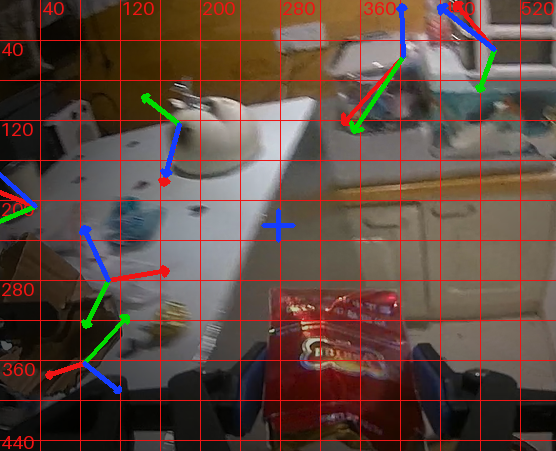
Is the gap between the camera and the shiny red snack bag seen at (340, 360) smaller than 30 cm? Yes
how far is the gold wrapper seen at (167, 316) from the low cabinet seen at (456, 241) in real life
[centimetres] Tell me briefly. It comes to 83.2 cm.
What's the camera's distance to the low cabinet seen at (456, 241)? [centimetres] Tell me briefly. That's 105.3 cm.
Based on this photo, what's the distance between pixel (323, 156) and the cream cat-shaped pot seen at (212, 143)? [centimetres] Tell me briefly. That's roughly 28.2 cm.
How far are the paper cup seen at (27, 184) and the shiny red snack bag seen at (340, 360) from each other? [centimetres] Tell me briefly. I get 88.5 cm.
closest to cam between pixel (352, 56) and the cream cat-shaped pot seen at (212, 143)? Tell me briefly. The cream cat-shaped pot seen at (212, 143) sits closer.
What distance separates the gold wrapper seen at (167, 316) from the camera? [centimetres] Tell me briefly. Roughly 44.3 cm from the viewpoint.
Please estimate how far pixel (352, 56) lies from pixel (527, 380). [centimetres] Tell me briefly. Roughly 102.5 cm.
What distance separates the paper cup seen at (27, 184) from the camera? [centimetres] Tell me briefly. 80.9 cm, roughly.
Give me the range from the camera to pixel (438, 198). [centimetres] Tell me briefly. About 98.6 cm from the camera.
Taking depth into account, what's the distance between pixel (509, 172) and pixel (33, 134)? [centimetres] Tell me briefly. Close to 169.0 cm.
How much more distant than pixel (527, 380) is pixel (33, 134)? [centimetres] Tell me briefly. That's about 59.4 cm.
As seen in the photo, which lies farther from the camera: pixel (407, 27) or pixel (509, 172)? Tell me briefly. Pixel (407, 27), it's more distant.
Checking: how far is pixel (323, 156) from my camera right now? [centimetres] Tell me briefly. The camera is 89.1 cm from pixel (323, 156).
